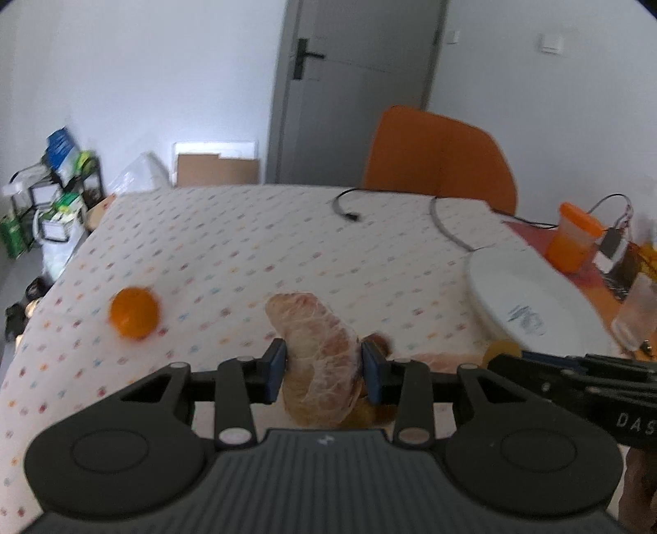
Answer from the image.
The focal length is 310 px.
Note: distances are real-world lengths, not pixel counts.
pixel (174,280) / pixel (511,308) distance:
36.6 centimetres
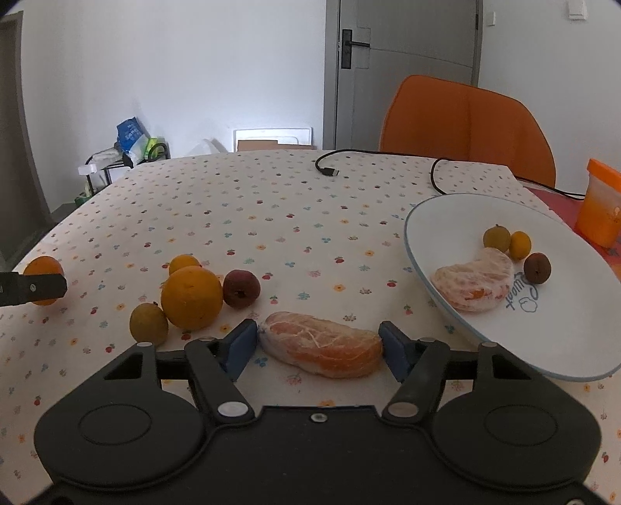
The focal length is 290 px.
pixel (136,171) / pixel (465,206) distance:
50.1 centimetres
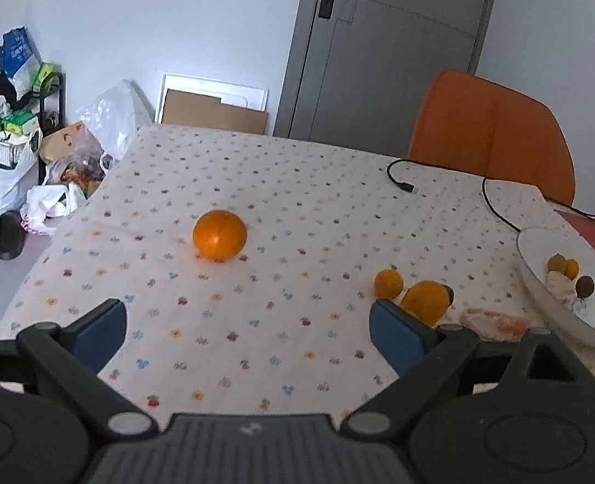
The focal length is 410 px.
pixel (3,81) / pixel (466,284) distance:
183.6 centimetres
